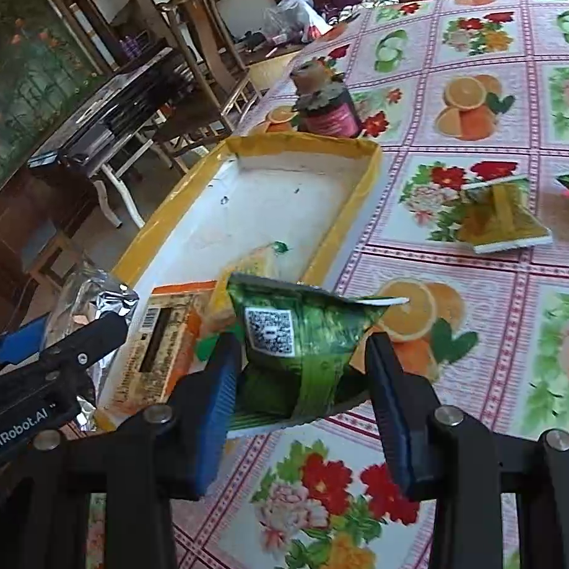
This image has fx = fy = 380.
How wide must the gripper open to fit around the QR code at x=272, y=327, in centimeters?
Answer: 1.3 centimeters.
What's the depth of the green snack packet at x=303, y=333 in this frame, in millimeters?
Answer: 109 millimeters.
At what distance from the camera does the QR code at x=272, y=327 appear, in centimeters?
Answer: 10.9 centimeters.
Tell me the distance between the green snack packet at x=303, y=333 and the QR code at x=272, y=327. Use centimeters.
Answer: 0.9 centimeters.
